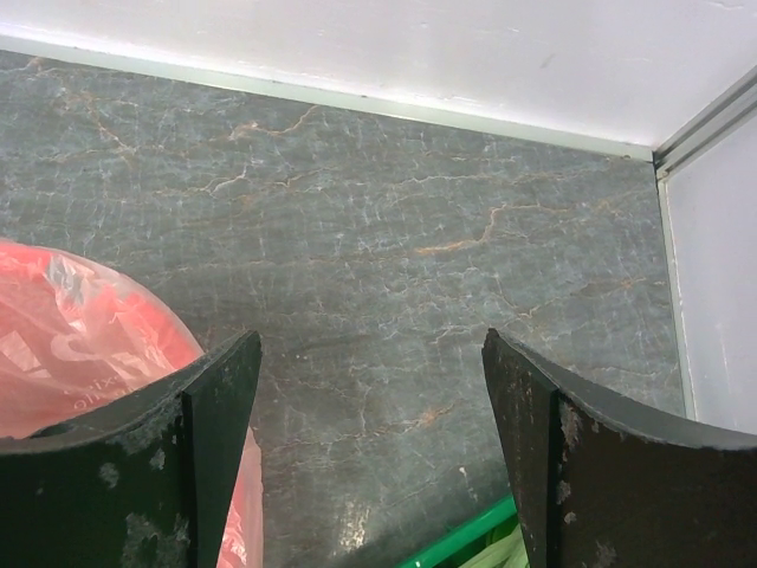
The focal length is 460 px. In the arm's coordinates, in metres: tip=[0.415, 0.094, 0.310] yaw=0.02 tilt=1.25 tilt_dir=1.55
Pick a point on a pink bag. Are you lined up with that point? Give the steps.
Pink bag: at (85, 336)
Going straight down, the gripper lands at: (330, 420)
Gap right in the picture ≈ -0.132 m
Gap up in the picture ≈ 0.024 m
Picture right, in the arm's axes = (cos(yaw), sin(yaw)) = (cos(0.02), sin(0.02)) = (1.000, 0.020)
Picture up, in the arm's axes = (-sin(yaw), cos(yaw)) = (-0.020, 1.000)
Move = gap right × picture right + gap up × picture up = -0.132 × (1.000, 0.020) + 0.024 × (-0.020, 1.000) = (-0.132, 0.021) m
Target = tip + move = (0.415, 0.094) + (-0.132, 0.021) = (0.283, 0.115) m
Length of the move = √((-0.132)² + 0.021²) = 0.134 m
Lined up (within 0.02 m)? 0.134 ≥ 0.02, so no
